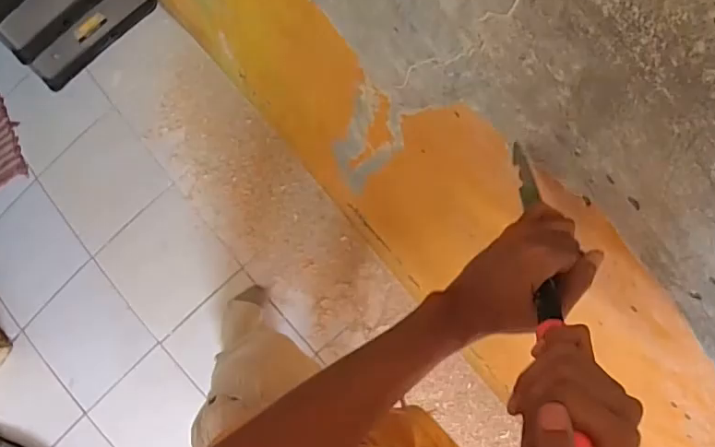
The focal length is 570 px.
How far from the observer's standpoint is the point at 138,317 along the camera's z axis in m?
1.425

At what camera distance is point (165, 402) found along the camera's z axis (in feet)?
4.597

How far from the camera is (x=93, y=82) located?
1505mm

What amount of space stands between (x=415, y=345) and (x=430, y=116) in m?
0.328

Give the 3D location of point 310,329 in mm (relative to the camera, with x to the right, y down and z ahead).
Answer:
(-124, 273, 1459)

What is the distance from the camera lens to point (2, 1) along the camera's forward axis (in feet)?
3.402

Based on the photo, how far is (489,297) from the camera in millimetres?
437

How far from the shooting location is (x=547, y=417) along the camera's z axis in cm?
27.2

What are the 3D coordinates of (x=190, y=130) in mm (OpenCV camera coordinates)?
(-458, -265, 1505)

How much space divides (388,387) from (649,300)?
27.9cm

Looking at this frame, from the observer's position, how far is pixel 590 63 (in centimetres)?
36.5

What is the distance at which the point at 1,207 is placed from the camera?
1407 millimetres

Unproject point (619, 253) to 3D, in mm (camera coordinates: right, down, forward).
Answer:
(250, 24, 503)

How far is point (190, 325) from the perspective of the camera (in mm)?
1434

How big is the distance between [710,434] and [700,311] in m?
0.241

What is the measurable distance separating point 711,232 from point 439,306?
22.3 centimetres

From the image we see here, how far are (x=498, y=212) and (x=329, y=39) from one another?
33.1 centimetres
